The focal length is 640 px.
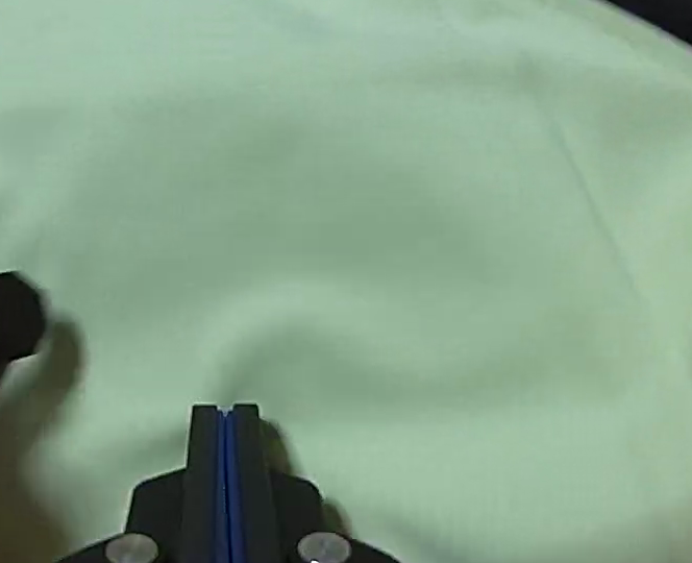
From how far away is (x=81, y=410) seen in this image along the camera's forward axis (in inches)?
5.15

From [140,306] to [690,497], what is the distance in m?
0.12

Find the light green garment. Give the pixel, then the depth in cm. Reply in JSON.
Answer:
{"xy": [408, 206], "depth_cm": 12.8}

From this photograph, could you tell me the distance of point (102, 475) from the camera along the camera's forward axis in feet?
0.41

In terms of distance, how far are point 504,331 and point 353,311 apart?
0.096ft

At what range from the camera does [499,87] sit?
13.3cm

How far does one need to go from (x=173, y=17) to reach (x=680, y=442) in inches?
6.40

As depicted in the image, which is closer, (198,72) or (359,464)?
(359,464)

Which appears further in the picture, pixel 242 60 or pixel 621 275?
pixel 242 60

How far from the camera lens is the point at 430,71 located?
0.453ft

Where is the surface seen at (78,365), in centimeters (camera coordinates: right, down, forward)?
(-6.0, 2.0, 13.5)

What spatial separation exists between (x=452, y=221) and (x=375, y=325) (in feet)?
0.08

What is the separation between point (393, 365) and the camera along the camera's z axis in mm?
118

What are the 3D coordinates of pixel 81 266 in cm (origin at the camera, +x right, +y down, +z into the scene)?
(-6.2, -0.3, 14.2)

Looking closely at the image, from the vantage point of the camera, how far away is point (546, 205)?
12.1cm

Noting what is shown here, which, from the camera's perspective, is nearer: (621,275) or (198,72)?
(621,275)

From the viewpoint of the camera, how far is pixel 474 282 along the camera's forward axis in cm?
12.0

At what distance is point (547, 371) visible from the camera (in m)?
0.11
